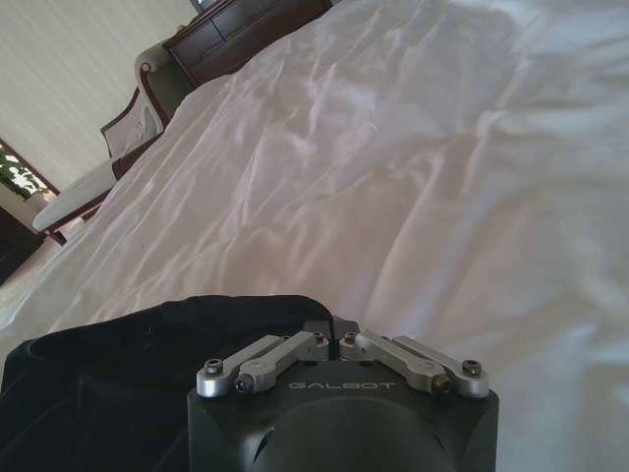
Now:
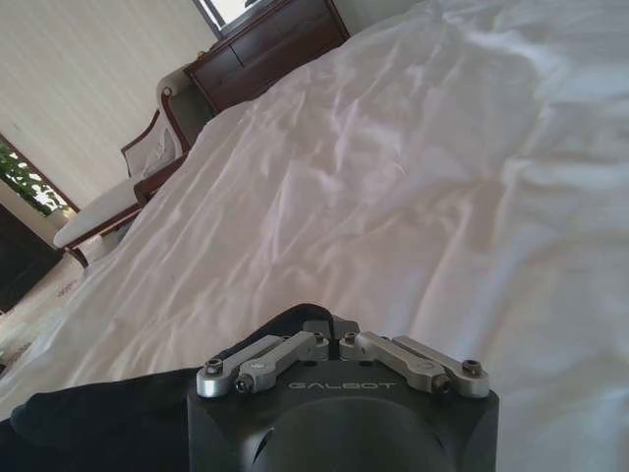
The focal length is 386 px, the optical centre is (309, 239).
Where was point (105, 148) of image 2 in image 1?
[85, 129]
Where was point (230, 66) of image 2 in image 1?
[211, 41]
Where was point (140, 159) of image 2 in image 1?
[120, 139]
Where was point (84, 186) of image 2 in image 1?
[63, 167]
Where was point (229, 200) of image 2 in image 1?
[202, 168]
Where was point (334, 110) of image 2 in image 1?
[312, 76]
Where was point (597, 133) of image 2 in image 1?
[573, 80]
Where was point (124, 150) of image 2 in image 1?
[104, 130]
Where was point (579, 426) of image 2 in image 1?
[540, 365]
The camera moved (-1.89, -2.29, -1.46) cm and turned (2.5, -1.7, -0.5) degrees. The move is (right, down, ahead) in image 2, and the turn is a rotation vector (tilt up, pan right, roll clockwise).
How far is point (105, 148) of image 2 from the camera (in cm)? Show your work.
Match in image 1: (85, 129)
Lens distortion: small
Corrected for the turn = (85, 129) rotated by (-2.5, 1.7, 0.5) degrees = (103, 147)
Shift in x = 103 - 105 = -2 px, too small to triangulate
Depth ≈ 360.4 cm
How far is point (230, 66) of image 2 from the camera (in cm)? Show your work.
Match in image 1: (211, 41)
Lens distortion: small
Corrected for the turn = (211, 41) rotated by (-2.5, 1.7, 0.5) degrees = (227, 62)
Shift in y = 62 - 66 = -4 px, too small to triangulate
Depth ≈ 272.6 cm
